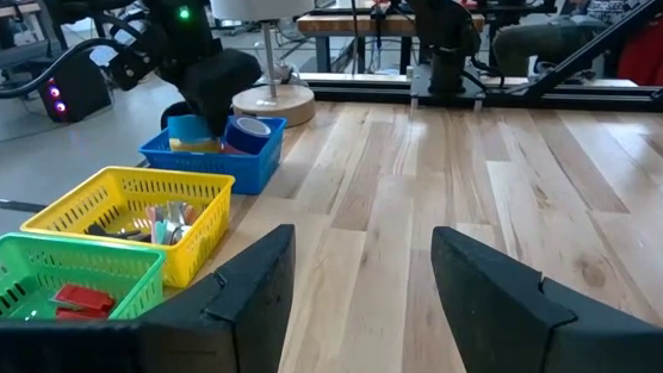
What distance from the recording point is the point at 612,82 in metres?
0.702

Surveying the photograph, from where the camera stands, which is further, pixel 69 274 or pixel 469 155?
pixel 469 155

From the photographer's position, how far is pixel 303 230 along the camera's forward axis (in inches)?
15.78

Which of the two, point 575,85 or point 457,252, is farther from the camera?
point 575,85

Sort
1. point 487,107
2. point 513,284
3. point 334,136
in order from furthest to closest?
1. point 487,107
2. point 334,136
3. point 513,284

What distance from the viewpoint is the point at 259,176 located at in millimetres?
452

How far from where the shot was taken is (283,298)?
90 millimetres

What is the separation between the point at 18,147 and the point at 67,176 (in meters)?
0.754

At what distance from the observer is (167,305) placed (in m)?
0.064

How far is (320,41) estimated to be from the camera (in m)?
1.707

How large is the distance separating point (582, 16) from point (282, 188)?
7.481 feet

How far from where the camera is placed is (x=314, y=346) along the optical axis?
282 mm

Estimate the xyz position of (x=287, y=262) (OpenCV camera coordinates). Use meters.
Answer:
(-0.011, 0.018, 0.094)

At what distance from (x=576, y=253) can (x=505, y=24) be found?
7.019ft

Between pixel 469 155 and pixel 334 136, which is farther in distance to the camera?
pixel 334 136

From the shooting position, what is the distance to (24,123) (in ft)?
9.588

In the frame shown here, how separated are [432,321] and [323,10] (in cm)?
168.0

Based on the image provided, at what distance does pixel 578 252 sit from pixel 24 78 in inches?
155.22

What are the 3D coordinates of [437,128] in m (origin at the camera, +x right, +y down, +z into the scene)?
(0.166, -0.092, 0.608)

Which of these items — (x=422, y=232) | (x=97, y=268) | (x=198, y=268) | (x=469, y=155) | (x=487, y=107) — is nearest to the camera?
(x=97, y=268)

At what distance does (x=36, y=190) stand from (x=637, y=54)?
3329mm

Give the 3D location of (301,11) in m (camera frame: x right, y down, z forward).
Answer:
(-0.044, -0.252, 0.552)

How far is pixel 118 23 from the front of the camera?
0.334m
